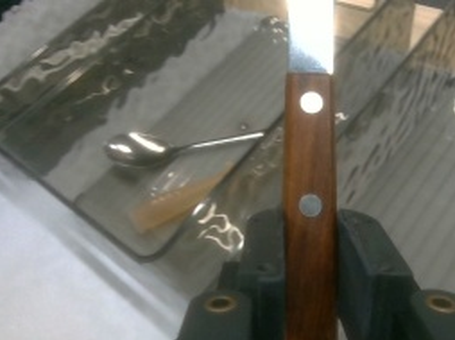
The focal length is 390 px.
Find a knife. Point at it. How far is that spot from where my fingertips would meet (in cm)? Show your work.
Where the fingertips would meet: pixel (306, 237), depth: about 11.2 cm
Knife: pixel (309, 190), depth: about 8.8 cm
Ahead = object depth - fingertip depth = 8.8 - 11.2 = -2.4 cm
Right of the fingertips: about -0.1 cm
Down from the fingertips: about -1.2 cm
Total distance = sqrt(ahead^2 + right^2 + down^2) = sqrt((-2.4)^2 + (-0.1)^2 + (-1.2)^2) = 2.7 cm
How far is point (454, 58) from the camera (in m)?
0.275
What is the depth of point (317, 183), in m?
0.088
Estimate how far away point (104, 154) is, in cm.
30.7
